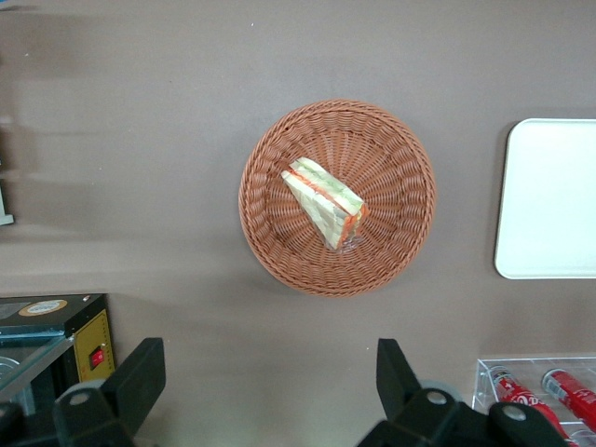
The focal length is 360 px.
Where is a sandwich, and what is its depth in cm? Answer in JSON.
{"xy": [322, 200], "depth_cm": 48.3}
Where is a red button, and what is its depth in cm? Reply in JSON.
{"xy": [97, 358], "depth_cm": 56.5}
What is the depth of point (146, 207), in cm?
58.2
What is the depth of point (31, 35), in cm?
53.1
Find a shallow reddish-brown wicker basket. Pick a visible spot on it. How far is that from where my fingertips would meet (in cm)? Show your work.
Where the fingertips would meet: at (273, 344), depth ≈ 16.3 cm
Shallow reddish-brown wicker basket: at (270, 251), depth ≈ 56.2 cm
Ahead = object depth − fingertip depth = 56.2 − 16.3 = 39.9 cm
Right of the fingertips ≈ -3.5 cm
Down from the fingertips ≈ -1.6 cm
Distance = √(ahead² + right² + down²) = √(39.9² + (-3.5)² + (-1.6)²) = 40.1 cm
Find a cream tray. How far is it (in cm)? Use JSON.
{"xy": [548, 200], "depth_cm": 59.9}
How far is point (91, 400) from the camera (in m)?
0.10
